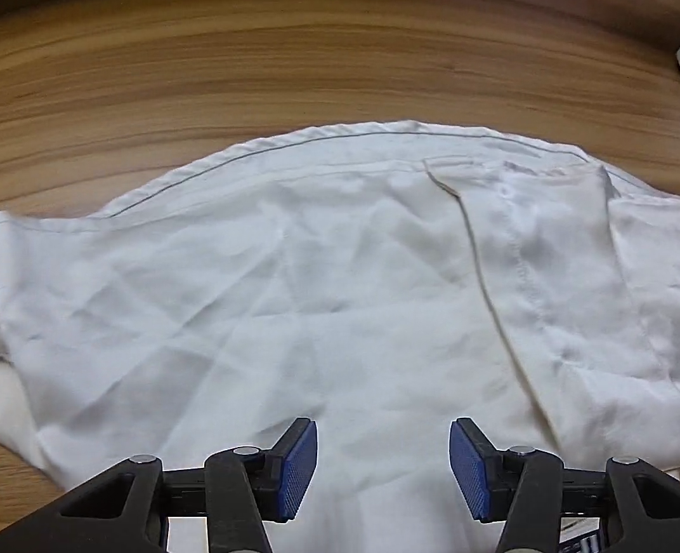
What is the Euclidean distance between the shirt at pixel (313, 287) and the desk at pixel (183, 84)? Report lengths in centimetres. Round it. Best guess: 20cm.
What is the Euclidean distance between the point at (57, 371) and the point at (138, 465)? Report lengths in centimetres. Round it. Best guess: 15cm.
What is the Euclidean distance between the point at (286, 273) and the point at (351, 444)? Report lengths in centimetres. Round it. Best guess: 10cm.
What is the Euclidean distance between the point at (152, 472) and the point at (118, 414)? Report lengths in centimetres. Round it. Best guess: 14cm.
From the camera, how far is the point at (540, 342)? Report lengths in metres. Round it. Roughly 0.26m.
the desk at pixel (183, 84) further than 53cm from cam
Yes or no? no
